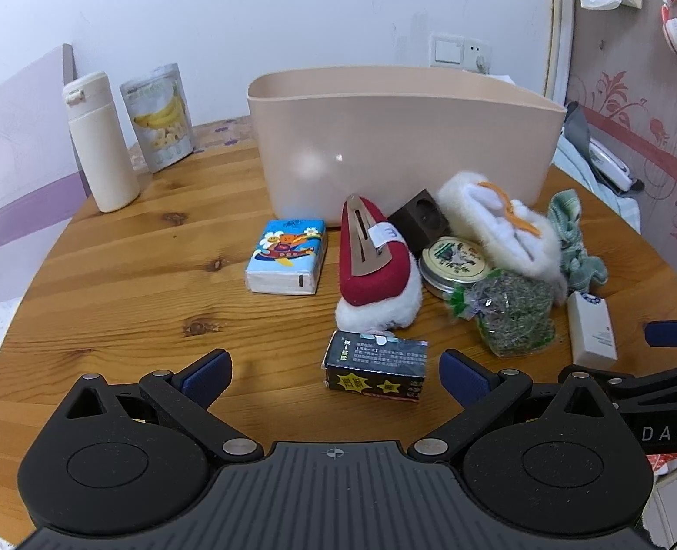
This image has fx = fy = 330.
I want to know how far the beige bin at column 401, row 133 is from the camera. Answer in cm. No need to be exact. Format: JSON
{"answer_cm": 21}

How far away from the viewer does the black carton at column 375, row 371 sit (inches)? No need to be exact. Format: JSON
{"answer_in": 6}

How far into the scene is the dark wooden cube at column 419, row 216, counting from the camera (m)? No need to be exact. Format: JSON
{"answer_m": 0.22}

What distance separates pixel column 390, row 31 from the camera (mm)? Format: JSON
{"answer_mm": 547}

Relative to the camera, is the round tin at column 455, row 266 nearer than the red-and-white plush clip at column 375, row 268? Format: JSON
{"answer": false}

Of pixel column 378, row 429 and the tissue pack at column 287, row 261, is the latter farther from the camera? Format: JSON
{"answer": true}

